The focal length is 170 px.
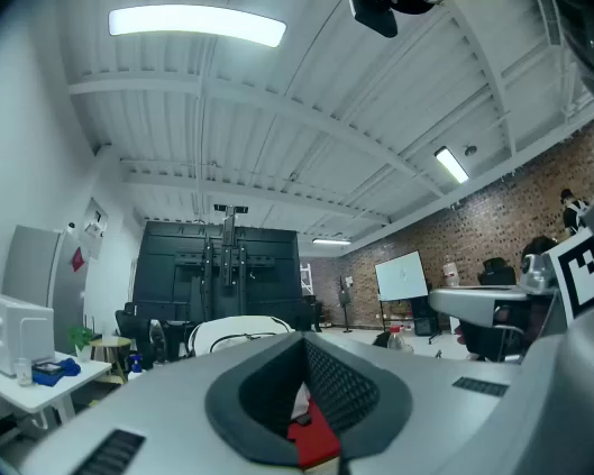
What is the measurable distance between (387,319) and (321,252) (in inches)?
128.39

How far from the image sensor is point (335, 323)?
543.9cm

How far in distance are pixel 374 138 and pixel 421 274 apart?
11.456 feet

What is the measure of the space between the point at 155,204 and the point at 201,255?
9.505 ft

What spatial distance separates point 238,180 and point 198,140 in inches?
39.97

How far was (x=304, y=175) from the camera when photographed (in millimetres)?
2992

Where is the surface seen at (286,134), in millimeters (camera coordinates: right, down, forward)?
(-145, -1393, 2105)

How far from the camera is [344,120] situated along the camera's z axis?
213.8 centimetres

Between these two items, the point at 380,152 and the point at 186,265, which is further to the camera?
the point at 380,152

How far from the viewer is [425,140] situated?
2378 mm

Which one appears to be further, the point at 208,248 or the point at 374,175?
the point at 374,175

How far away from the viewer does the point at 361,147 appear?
2376 millimetres

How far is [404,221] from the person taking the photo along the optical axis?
4.78 m

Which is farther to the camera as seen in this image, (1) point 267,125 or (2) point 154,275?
(1) point 267,125

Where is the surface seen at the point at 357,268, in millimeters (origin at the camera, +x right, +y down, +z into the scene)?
(2233, 1153, 5943)

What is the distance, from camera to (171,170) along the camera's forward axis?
7.637 feet

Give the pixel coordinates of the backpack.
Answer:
(240, 328)

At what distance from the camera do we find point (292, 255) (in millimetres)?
1623
